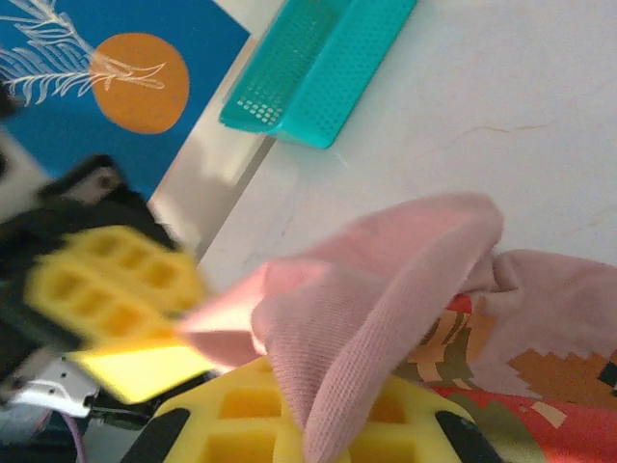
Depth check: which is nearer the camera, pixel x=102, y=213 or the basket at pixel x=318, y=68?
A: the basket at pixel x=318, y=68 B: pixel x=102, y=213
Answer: B: pixel x=102, y=213
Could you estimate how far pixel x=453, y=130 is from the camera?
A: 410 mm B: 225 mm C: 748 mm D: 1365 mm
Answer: A: 410 mm
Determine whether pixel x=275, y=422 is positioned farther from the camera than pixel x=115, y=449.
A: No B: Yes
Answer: A: No
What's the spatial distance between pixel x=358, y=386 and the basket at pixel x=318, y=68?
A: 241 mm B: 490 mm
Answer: B: 490 mm
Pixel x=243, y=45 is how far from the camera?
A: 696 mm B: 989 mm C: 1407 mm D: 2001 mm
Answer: A: 696 mm
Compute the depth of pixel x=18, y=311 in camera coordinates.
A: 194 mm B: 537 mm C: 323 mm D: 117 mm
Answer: D: 117 mm
